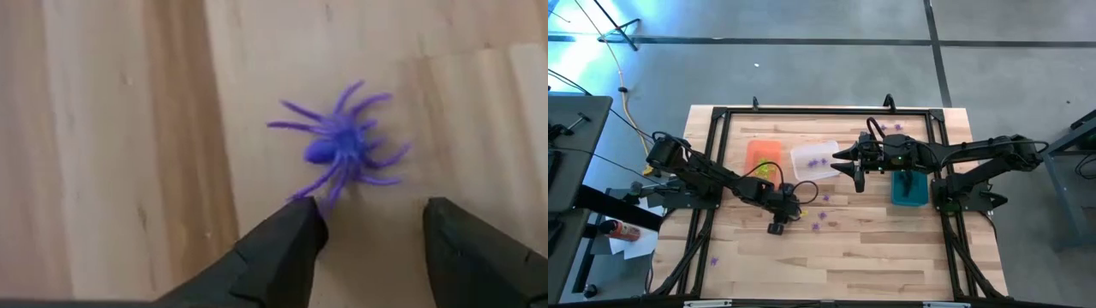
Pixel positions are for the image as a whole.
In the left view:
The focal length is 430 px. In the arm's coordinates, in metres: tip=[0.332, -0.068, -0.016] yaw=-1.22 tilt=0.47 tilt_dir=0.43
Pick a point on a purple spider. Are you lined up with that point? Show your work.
Purple spider: pixel (343, 147)
Spot straight below the gripper: (372, 218)
Offset right in the picture ≈ -0.007 m
Offset up in the picture ≈ 0.018 m
Picture right, in the arm's axes = (cos(yaw), sin(yaw)) = (cos(-1.22), sin(-1.22)) = (0.344, -0.939)
Picture up, in the arm's axes = (-sin(yaw), cos(yaw)) = (0.939, 0.344)
Move = offset right × picture right + offset up × picture up = -0.007 × (0.344, -0.939) + 0.018 × (0.939, 0.344) = (0.014, 0.013) m
Goal = tip + move = (0.332, -0.068) + (0.014, 0.013) = (0.346, -0.055) m
Length of the move = √(0.014² + 0.013²) = 0.019 m
Lined up (within 0.02 m)? 0.019 < 0.02, so yes
